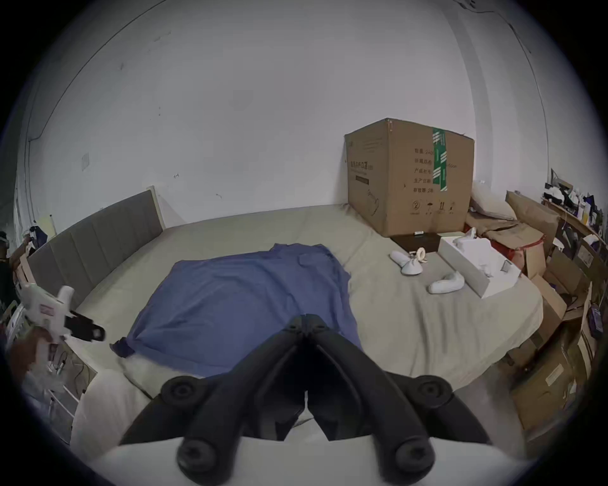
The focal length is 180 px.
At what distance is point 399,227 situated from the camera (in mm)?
712

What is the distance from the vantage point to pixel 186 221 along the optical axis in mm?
1242

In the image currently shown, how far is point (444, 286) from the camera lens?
1.267 ft

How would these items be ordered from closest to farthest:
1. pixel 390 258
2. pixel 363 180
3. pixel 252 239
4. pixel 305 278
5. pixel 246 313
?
pixel 246 313 → pixel 305 278 → pixel 390 258 → pixel 252 239 → pixel 363 180

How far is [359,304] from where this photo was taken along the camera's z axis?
1.347ft

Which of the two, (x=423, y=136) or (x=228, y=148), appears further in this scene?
(x=228, y=148)

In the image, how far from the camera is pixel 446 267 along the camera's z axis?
488mm

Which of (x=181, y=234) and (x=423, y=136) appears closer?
(x=423, y=136)

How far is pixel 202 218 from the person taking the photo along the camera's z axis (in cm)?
124.3

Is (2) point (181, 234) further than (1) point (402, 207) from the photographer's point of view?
Yes

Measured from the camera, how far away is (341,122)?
1014mm

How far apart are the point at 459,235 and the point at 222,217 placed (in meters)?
1.496

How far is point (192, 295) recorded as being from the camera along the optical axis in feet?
1.536

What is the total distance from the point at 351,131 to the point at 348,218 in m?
0.637

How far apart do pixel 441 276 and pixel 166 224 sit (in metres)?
1.794

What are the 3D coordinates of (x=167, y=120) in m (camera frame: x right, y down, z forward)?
(-1.011, -0.919, 0.872)

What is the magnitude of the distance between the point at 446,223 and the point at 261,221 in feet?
3.341

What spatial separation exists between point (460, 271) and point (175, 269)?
1.043m

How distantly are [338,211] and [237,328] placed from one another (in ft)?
2.976

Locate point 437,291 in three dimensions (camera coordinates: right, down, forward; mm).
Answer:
(363, 130, 390)

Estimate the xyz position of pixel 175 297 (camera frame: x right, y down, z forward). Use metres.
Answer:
(-0.402, 0.169, 0.457)

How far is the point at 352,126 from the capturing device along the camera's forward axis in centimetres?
102.6

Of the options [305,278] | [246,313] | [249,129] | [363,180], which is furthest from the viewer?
[249,129]
